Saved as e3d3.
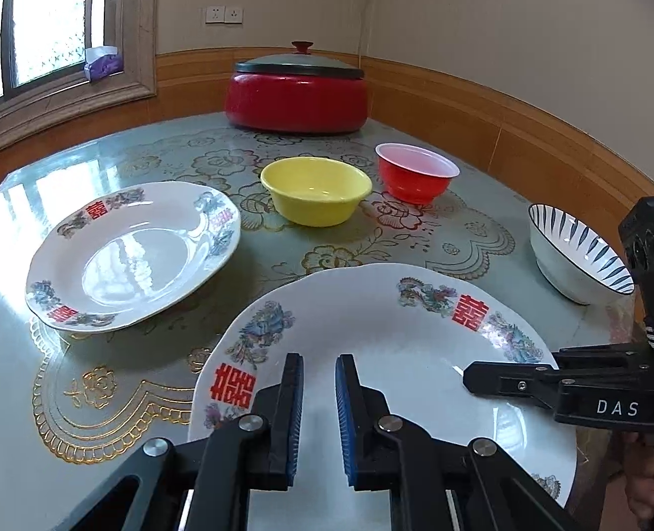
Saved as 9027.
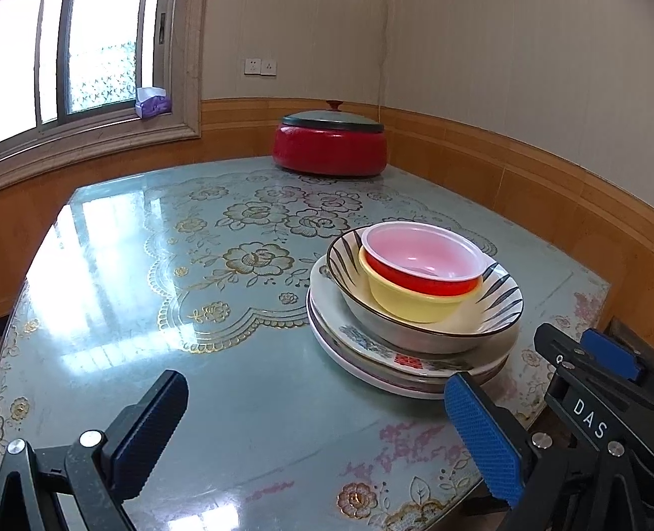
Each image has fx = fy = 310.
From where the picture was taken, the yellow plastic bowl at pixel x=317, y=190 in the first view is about 36.7 cm away.
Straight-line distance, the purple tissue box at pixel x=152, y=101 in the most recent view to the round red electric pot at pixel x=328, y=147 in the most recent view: 99.7 cm.
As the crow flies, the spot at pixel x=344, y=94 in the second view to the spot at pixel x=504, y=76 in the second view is 92.3 cm.
